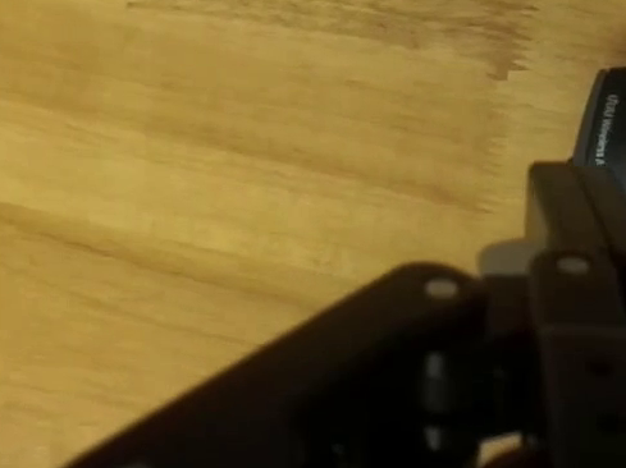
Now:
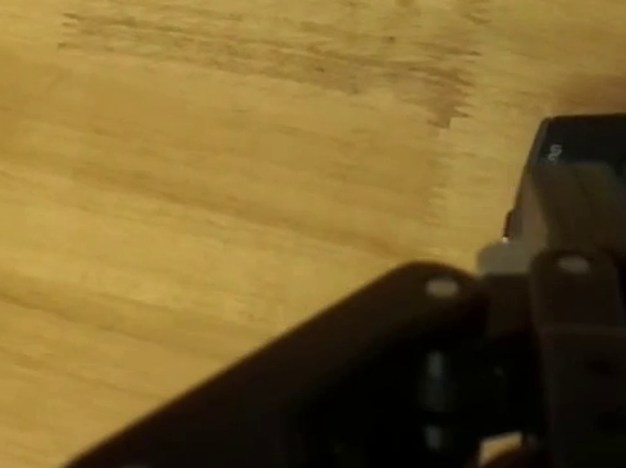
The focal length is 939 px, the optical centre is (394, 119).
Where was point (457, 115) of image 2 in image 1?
[515, 68]
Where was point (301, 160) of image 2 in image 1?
[362, 112]
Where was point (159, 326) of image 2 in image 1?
[227, 271]
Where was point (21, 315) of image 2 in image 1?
[94, 262]
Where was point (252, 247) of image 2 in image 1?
[316, 196]
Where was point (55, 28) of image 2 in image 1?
out of view
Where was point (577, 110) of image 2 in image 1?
out of view
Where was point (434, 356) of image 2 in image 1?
on the gripper
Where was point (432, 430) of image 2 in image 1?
on the gripper
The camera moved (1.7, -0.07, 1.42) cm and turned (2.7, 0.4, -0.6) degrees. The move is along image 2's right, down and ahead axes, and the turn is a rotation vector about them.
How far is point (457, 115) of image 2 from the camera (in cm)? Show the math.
Match in image 1: (515, 68)
Lens distortion: small
Without the rotation = (515, 68) rotated by (-2.7, -0.4, 0.6) degrees = (508, 114)
Parallax in x = 508 − 457 = 51 px
Pixels from centre = 508 − 394 = 114 px
Depth = (focal length × move right − pixels from centre × move ahead) ÷ parallax = (939 × 1.7 − 114 × 1.42) ÷ 51 = (1596.3 − 161.88) ÷ 51 = 1434.42 ÷ 51 = 28.1 cm
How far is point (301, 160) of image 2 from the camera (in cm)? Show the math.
Match in image 1: (362, 112)
Lens distortion: small
Without the rotation = (362, 112) rotated by (-2.7, -0.4, 0.6) degrees = (355, 156)
Parallax in x = 355 − 301 = 54 px
Pixels from centre = 355 − 394 = -39 px
Depth = (focal length × move right − pixels from centre × move ahead) ÷ parallax = (939 × 1.7 − (-39) × 1.42) ÷ 54 = (1596.3 − (-55.38)) ÷ 54 = 1651.68 ÷ 54 = 30.6 cm
